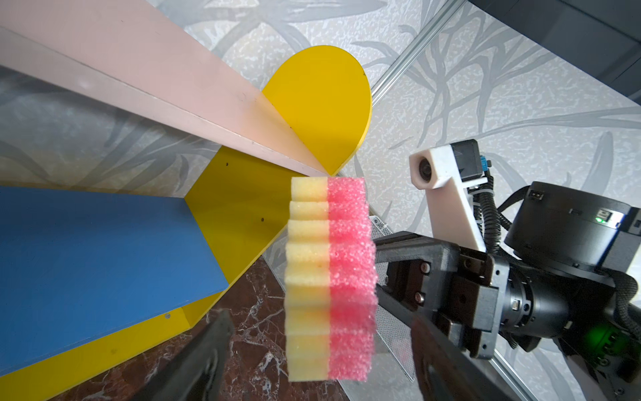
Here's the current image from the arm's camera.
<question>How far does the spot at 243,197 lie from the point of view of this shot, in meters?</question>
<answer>About 0.407 m.</answer>
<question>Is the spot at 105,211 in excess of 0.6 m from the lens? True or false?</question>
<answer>False.</answer>
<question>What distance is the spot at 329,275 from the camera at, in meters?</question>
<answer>About 0.093 m.</answer>
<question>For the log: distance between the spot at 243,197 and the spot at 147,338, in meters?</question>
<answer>About 0.273 m.</answer>
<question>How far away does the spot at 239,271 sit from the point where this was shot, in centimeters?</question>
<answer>About 40.0 cm.</answer>
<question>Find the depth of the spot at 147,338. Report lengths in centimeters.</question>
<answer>About 38.0 cm.</answer>
